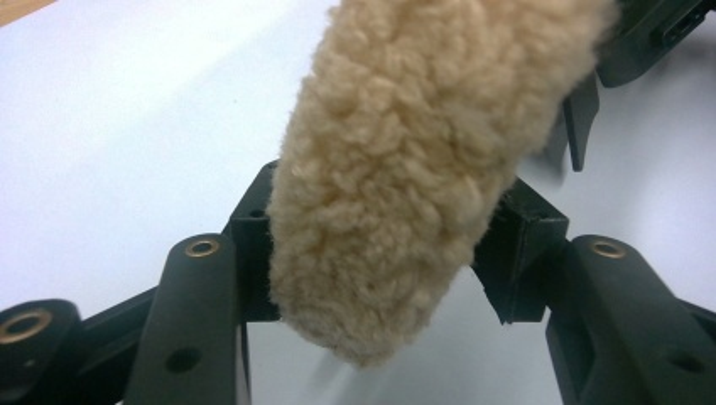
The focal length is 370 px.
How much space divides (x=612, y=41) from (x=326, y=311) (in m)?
0.159

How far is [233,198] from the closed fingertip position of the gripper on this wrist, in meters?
0.088

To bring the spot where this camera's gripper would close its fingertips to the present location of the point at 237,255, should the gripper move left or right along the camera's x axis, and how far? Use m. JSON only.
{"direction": "left", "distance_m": 0.029}

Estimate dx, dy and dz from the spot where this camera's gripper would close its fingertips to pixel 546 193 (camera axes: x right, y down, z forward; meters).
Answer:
(0.083, 0.000, 0.062)

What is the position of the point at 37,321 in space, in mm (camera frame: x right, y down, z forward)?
(-52, 19, 59)

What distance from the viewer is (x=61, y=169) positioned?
0.596 ft

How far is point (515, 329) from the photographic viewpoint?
13.4cm

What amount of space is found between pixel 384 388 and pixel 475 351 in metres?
0.035

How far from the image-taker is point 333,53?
63 millimetres

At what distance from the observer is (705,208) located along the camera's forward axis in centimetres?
16.3

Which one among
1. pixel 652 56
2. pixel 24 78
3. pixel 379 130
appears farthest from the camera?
pixel 24 78

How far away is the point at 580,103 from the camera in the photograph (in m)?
0.157

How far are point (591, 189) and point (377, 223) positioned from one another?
14.9 cm

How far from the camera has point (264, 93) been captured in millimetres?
214

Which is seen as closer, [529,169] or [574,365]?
[574,365]

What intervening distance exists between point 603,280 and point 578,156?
0.119 meters

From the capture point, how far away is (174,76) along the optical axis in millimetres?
225

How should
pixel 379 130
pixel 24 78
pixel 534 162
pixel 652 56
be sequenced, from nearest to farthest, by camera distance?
pixel 379 130 → pixel 652 56 → pixel 534 162 → pixel 24 78

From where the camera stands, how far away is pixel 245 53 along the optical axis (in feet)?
0.782

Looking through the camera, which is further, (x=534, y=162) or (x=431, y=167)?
(x=534, y=162)

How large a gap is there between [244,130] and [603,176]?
182 mm

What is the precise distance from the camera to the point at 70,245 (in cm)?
15.6

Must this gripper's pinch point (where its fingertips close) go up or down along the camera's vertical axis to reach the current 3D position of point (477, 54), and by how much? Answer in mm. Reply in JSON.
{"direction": "up", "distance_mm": 19}

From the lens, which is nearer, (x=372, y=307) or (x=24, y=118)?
(x=372, y=307)

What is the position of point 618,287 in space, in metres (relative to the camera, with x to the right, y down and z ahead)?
(0.045, 0.015, 0.063)

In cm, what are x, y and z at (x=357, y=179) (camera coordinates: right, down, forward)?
(0.0, -0.4, 6.4)

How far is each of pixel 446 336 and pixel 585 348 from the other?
0.235ft
